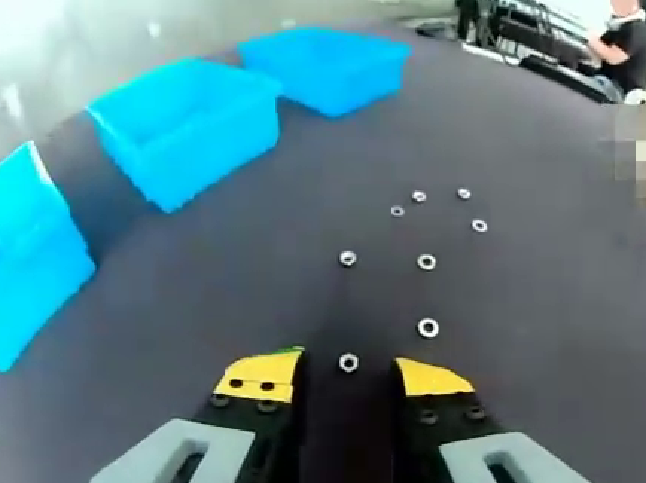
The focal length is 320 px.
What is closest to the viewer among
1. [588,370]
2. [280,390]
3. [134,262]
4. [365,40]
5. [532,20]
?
[280,390]

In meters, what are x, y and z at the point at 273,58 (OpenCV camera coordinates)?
(-0.052, -0.176, 0.269)

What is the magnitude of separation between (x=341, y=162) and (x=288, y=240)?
8.0 cm

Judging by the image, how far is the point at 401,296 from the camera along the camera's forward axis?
0.497ft

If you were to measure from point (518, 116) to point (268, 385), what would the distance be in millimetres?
367

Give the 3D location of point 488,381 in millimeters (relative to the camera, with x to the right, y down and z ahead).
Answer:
(73, 65, 119)

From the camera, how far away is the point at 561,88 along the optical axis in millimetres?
400

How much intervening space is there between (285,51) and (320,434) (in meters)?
0.386

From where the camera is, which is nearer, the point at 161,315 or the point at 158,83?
the point at 161,315

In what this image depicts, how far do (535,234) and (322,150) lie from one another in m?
0.165

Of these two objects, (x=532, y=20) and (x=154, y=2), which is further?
(x=532, y=20)

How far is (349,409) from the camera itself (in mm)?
116

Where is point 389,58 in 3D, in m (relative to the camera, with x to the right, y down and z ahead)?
(0.061, -0.176, 0.263)

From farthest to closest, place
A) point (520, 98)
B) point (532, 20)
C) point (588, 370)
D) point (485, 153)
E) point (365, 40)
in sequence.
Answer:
1. point (532, 20)
2. point (520, 98)
3. point (365, 40)
4. point (485, 153)
5. point (588, 370)

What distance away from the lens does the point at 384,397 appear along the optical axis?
119 mm

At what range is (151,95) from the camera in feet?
0.829

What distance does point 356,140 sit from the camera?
242mm

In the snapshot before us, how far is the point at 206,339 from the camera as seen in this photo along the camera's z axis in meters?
0.136

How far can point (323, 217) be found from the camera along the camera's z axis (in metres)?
0.187

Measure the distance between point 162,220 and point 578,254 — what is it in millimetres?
277

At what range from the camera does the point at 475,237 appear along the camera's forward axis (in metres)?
0.176

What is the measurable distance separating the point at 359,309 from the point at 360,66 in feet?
0.692

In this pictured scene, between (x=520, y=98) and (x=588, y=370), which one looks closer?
(x=588, y=370)
